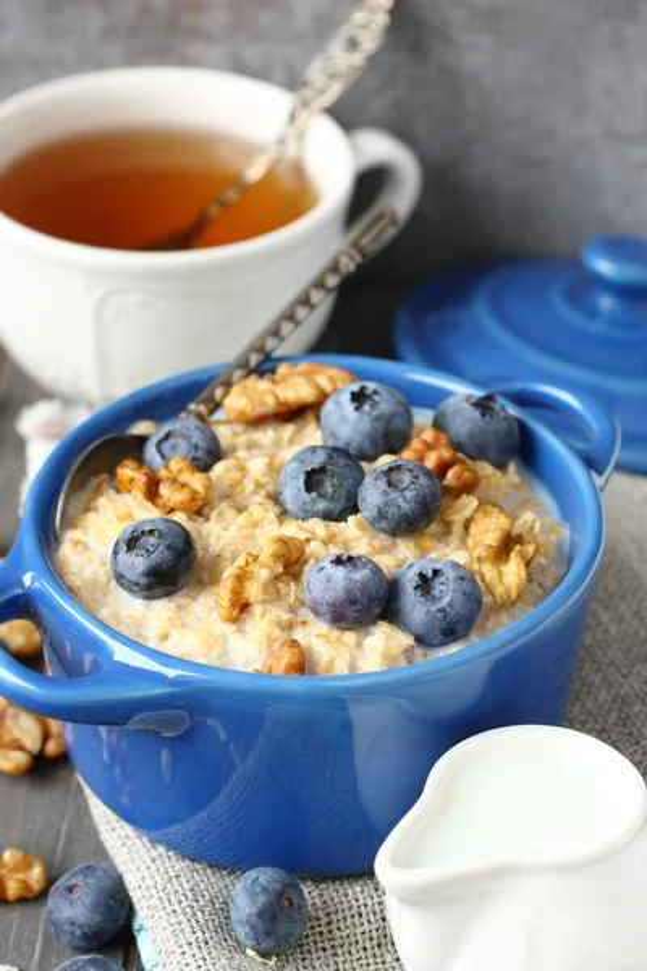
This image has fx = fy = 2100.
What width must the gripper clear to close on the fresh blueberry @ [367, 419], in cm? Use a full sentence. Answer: Side to side, the width of the fresh blueberry @ [367, 419] is about 1.8 cm.
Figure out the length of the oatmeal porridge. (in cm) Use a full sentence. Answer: The longest side of the oatmeal porridge is approximately 9.4 cm.
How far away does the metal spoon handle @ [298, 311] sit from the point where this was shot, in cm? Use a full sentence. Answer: The picture puts the metal spoon handle @ [298, 311] at a depth of 44.7 cm.
